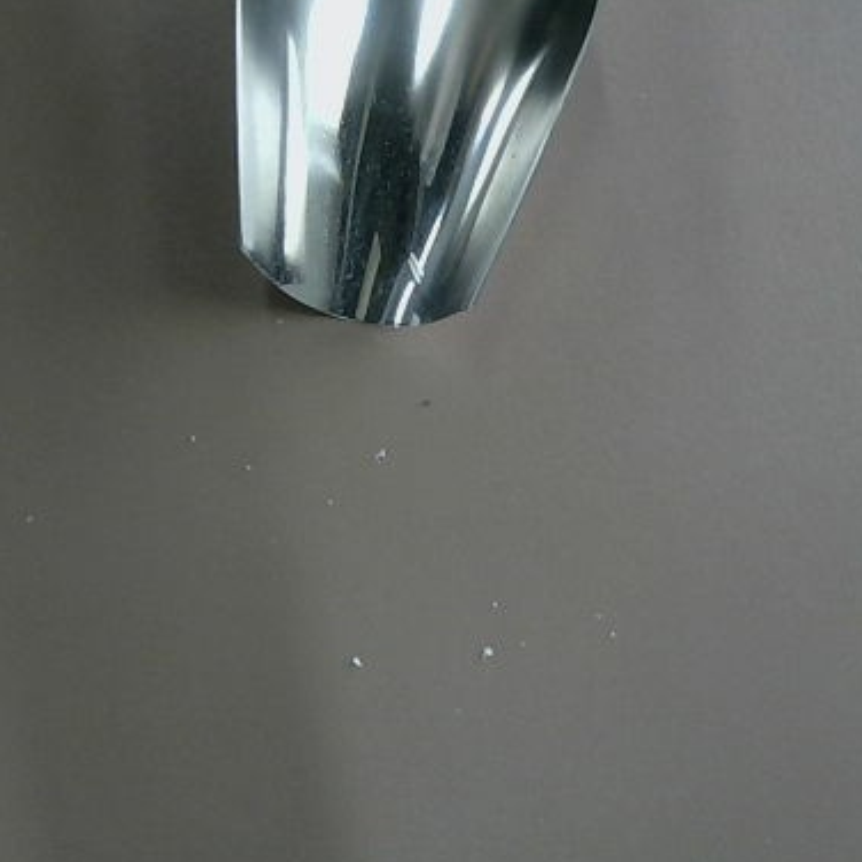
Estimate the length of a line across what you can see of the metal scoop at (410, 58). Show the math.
Actual size: about 9.3 cm
Opposite edges: (237, 58), (578, 58)
Apparent size = 578 - 237 = 341 px
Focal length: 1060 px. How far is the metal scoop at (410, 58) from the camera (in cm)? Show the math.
Depth = focal length * actual size / apparent size = 1060 * 9.3 / 341 = 28.9 cm
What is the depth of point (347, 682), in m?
0.322
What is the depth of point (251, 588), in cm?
32.1
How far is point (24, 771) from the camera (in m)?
0.319
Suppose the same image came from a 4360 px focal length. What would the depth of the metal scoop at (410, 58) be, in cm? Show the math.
Depth = focal length * actual size / apparent size = 4360 * 9.3 / 341 = 118.9 cm
